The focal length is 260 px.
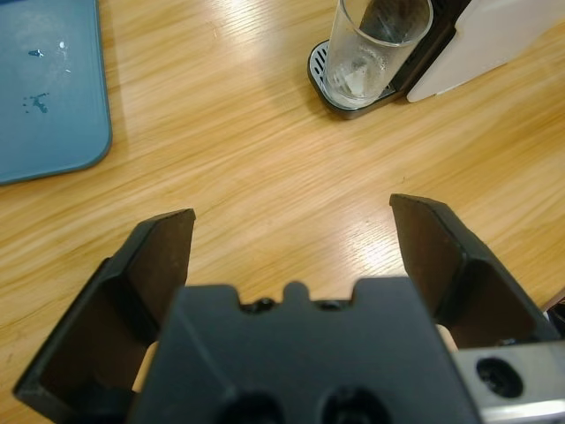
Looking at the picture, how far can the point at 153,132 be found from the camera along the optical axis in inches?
10.64

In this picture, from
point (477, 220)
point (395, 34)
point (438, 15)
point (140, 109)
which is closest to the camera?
point (438, 15)

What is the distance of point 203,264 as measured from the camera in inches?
10.08

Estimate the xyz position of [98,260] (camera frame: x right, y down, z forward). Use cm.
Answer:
(-17.9, 2.9, 24.7)

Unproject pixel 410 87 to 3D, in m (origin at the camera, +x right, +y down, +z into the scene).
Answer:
(0.130, -0.151, 0.279)

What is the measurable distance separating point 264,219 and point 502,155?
0.292 m

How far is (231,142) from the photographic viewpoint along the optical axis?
277 millimetres

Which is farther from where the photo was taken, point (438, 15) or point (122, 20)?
point (122, 20)

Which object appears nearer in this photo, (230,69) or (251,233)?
(251,233)

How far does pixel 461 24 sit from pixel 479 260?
0.216 meters

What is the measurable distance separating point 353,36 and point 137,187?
23.3 cm

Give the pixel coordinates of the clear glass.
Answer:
(375, 49)

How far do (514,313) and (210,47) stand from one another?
0.349m

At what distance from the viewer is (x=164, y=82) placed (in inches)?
11.00

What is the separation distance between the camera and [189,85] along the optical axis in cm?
28.2

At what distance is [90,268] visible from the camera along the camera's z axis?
24.5cm

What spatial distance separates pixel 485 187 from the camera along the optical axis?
0.983 feet

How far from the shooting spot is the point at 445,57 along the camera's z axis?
0.764 ft
